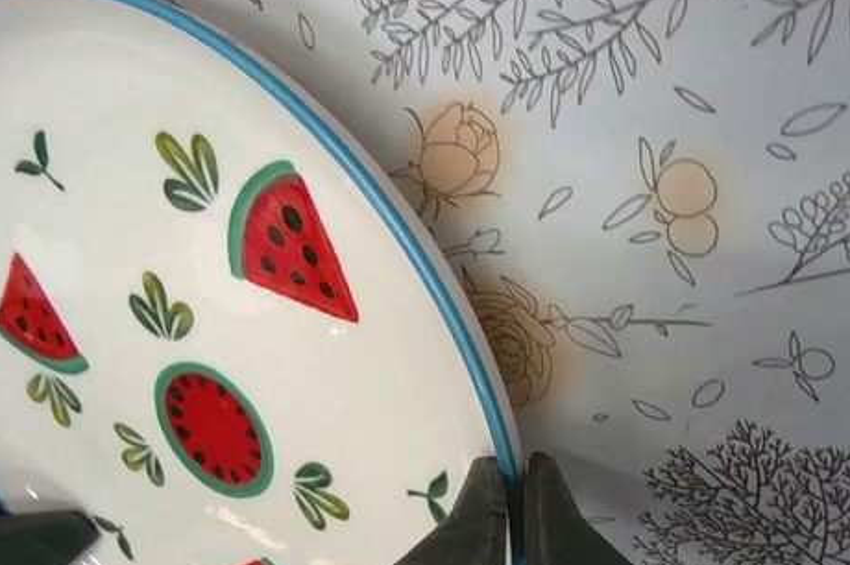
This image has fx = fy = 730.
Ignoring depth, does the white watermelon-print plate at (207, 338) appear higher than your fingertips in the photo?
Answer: Yes.
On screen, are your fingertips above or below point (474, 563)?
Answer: The fingertips appear above point (474, 563) in the 2D image.
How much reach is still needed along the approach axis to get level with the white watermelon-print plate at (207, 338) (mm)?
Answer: Roughly 40 mm ahead of the tips.
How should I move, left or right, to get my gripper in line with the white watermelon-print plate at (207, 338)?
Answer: Going by the photo, left.
